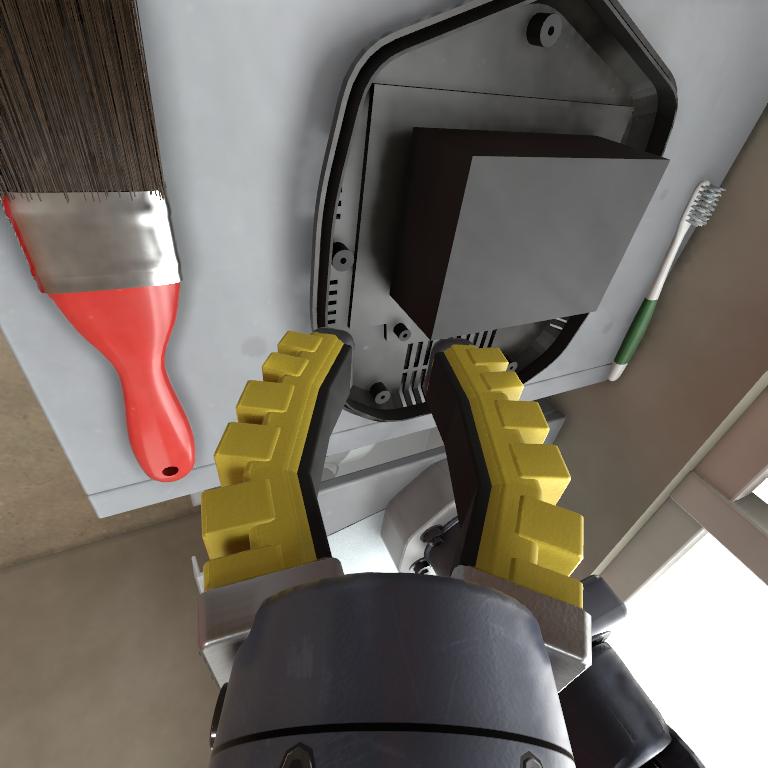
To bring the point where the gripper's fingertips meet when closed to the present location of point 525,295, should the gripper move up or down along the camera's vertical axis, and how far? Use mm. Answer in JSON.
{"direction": "up", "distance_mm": 48}

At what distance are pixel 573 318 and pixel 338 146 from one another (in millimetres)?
217

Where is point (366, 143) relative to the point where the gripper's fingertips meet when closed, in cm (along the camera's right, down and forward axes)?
(-0.9, -10.7, 6.7)

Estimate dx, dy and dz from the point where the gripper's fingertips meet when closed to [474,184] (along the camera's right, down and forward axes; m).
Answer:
(0.033, -0.080, 0.046)

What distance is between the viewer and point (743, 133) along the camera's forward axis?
30.1cm

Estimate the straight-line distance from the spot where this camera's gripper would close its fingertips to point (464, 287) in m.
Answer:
0.097

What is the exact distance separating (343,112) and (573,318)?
8.80 inches

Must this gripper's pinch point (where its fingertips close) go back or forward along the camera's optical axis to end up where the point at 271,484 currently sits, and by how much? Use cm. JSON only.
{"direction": "back", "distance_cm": 3.9}

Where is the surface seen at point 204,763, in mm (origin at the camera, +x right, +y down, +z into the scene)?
(-459, 971, 1123)

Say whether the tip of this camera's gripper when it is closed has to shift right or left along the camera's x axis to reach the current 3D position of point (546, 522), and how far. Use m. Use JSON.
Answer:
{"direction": "right", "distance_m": 0.029}

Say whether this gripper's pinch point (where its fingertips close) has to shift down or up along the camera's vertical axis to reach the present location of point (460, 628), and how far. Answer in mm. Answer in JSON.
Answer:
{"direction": "down", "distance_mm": 27}

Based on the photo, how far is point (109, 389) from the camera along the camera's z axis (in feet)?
0.713

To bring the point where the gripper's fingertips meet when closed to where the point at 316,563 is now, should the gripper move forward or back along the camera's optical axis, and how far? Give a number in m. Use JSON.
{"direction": "back", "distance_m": 0.052}

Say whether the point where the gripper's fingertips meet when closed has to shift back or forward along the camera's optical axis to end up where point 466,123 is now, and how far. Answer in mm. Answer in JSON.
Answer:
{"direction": "forward", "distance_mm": 79}

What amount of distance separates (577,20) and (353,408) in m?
0.216

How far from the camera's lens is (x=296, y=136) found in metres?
0.183

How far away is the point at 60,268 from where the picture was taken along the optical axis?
0.162 metres

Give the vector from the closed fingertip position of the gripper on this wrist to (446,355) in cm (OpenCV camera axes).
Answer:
(1.6, -1.1, 0.0)

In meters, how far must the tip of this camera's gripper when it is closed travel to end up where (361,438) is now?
0.212

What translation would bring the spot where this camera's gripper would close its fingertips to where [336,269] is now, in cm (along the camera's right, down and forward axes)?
(-2.5, -5.9, 9.1)
